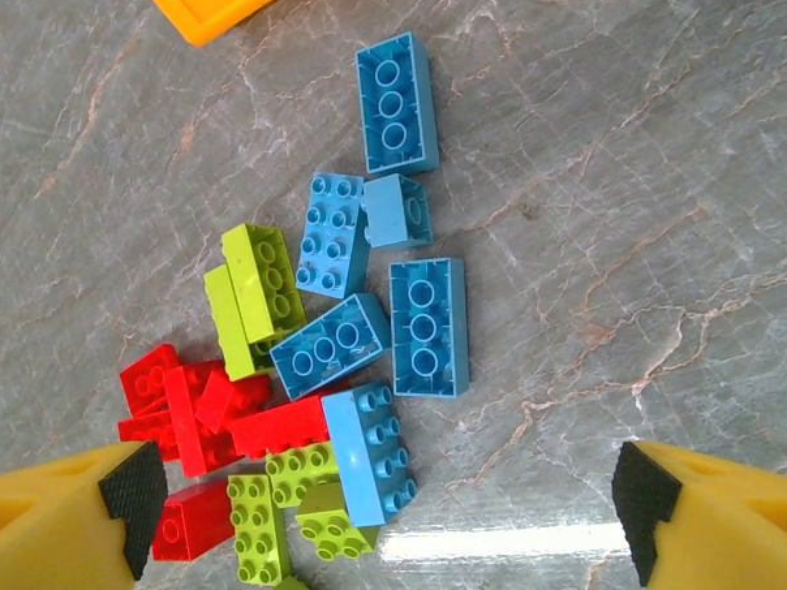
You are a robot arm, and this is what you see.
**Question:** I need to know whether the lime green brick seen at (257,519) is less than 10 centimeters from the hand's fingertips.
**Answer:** no

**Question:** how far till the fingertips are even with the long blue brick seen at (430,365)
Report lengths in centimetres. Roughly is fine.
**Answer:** 13

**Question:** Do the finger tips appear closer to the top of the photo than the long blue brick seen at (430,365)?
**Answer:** no

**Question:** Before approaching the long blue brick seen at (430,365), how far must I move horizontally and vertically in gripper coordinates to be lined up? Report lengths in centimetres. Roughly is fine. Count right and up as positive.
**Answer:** [2, -7]

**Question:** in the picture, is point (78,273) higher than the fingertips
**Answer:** yes

